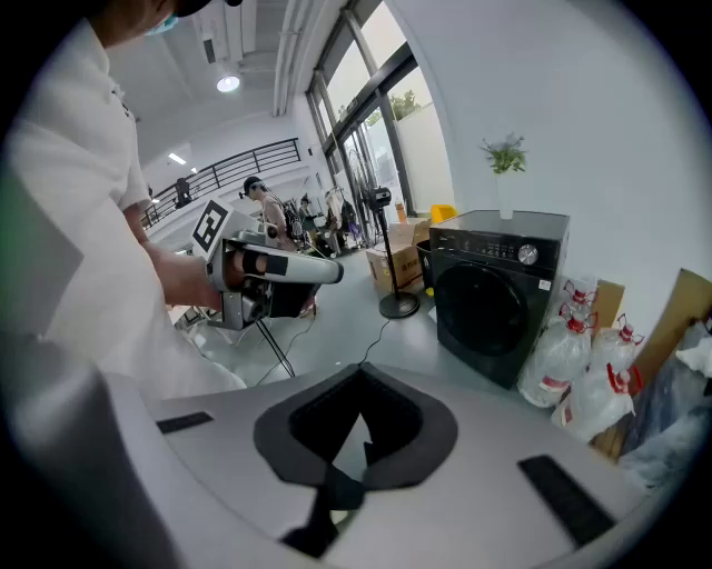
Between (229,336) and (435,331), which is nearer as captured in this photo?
(435,331)

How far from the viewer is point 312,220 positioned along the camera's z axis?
4.651 meters

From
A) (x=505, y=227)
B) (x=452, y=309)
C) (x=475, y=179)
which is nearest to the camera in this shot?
(x=505, y=227)

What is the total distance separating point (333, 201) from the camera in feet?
12.019

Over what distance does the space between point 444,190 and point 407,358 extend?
1685 mm

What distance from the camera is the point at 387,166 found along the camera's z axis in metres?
2.146

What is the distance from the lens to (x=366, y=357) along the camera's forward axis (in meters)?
1.215

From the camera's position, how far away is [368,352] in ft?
4.092

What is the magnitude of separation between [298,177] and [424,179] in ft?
13.454

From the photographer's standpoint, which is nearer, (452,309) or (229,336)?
(452,309)

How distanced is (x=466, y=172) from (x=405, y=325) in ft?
4.446

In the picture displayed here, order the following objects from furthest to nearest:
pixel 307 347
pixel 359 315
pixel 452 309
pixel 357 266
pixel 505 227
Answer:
pixel 357 266, pixel 359 315, pixel 307 347, pixel 452 309, pixel 505 227

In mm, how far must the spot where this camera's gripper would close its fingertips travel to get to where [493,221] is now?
834

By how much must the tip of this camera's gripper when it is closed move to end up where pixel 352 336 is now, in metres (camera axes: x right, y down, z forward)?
(-0.050, 0.400, 1.349)

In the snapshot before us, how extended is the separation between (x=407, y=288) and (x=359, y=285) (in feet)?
2.193

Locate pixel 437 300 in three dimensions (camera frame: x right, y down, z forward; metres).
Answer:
(0.482, 0.096, 0.974)

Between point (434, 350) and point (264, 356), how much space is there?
1.531 m

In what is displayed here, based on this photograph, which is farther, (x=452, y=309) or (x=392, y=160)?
(x=392, y=160)

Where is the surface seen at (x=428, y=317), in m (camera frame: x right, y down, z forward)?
(0.610, 0.282, 1.395)

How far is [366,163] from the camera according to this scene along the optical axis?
2.547m

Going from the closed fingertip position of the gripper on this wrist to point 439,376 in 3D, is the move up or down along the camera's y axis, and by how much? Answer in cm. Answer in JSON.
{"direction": "down", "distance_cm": 51.1}

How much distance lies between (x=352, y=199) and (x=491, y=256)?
11.458 ft

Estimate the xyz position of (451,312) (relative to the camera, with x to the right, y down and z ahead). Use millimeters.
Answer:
(534, 162, 902)

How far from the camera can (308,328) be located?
1719 mm

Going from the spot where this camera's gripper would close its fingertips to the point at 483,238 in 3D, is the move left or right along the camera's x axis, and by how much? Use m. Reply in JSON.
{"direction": "right", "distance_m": 0.477}

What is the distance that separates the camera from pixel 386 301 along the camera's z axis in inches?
67.30

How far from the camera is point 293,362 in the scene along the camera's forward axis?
1333 millimetres
